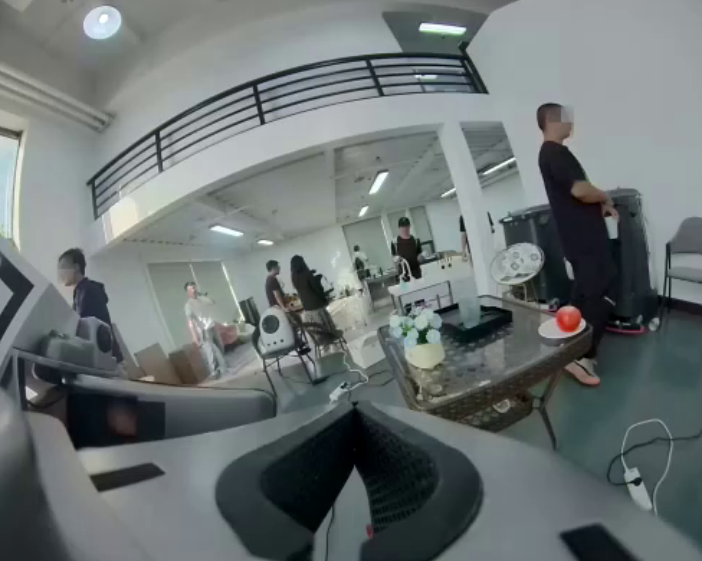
Q: Out of the spot at 189,194 and the tray at 485,324, which one is the farther away?
A: For the spot at 189,194 versus the tray at 485,324, the deeper object is the spot at 189,194.
Q: Guess how far the spot at 427,148 is from the lens.
A: The estimated depth of the spot at 427,148 from the camera is 3.51 meters.
Q: Is the spot at 353,354 at less than 0.99 meters from the camera? Write 1 for yes and 0 for no.
A: 0
Q: Depth check: which is nearer the camera, the spot at 531,370 or the spot at 184,177?
A: The spot at 531,370 and the spot at 184,177 differ in depth, and the closer of them is the spot at 531,370.
Q: depth from camera for the spot at 540,183
A: Relative to the camera, the spot at 540,183 sits at a depth of 2.06 meters.
